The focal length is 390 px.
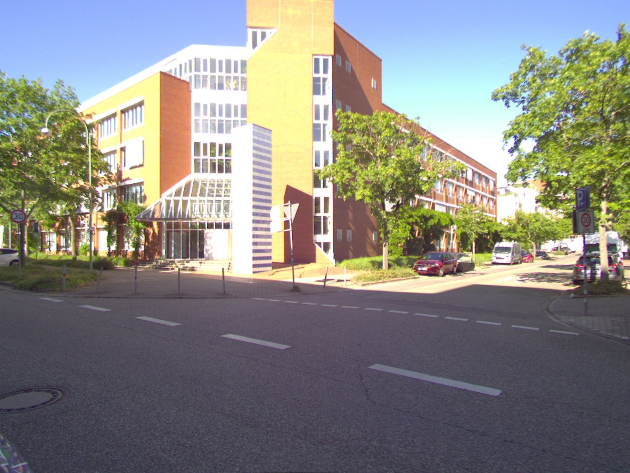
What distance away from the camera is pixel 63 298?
41.4 feet

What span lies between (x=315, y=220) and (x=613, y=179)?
64.4 feet

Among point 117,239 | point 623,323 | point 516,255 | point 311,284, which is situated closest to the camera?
point 623,323

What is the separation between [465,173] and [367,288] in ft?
26.6

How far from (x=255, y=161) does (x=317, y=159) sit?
9.74m

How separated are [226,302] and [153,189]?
2247 centimetres

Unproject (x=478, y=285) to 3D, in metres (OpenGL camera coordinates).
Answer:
(7.75, -2.24, -19.02)

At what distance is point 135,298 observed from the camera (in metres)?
12.4

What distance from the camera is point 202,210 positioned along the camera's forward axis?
3354cm

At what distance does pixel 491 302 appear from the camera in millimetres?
12502

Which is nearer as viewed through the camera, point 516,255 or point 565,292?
point 565,292

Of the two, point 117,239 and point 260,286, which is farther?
point 117,239

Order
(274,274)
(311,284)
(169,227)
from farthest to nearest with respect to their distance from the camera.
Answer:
(169,227), (274,274), (311,284)

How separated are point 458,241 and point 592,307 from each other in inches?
1863

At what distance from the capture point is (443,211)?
51964mm

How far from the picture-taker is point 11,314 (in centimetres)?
899

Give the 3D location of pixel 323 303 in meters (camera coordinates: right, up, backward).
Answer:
(0.24, -1.99, -12.08)

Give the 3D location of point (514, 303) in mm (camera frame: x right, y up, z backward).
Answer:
(6182, -2028, -12502)

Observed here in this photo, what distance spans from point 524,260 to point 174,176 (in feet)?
146

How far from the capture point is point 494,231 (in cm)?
6246

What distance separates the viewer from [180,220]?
32.1m

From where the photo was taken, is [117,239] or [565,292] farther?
[117,239]

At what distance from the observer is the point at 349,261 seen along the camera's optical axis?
3074 cm
